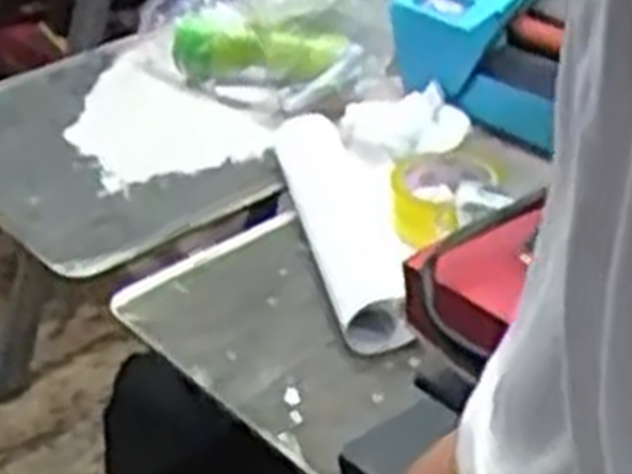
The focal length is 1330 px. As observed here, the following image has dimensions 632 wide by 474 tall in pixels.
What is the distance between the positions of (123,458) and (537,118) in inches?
22.24

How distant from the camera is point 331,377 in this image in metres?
0.98

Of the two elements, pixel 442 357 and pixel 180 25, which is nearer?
pixel 442 357

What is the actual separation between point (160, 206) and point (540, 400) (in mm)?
899

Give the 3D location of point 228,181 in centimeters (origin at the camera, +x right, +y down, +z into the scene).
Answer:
(-8.3, -5.2, 125.7)

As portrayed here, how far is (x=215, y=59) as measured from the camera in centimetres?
144.0

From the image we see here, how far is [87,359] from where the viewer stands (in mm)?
2382

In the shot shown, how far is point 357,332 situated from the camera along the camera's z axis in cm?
99.6

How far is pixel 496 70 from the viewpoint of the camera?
1.28m

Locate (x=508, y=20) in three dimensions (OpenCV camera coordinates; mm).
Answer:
(186, -209, 1273)

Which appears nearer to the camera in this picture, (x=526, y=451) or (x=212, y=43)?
(x=526, y=451)

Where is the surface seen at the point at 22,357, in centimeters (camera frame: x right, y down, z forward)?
(-52.0, 21.4, 236.8)

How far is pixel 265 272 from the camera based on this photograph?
1118mm

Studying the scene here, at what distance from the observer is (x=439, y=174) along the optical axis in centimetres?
116.3

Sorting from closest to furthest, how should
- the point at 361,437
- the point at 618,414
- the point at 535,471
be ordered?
the point at 618,414 → the point at 535,471 → the point at 361,437

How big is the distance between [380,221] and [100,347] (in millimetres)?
1188

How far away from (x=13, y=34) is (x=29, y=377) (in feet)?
2.76

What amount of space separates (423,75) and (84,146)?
1.132ft

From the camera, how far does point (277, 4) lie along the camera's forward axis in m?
1.38

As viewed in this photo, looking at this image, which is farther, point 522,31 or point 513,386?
point 522,31

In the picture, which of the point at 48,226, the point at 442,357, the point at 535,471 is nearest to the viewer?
the point at 535,471

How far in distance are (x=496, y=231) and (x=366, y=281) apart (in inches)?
25.10

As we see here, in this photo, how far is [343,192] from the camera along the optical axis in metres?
1.32
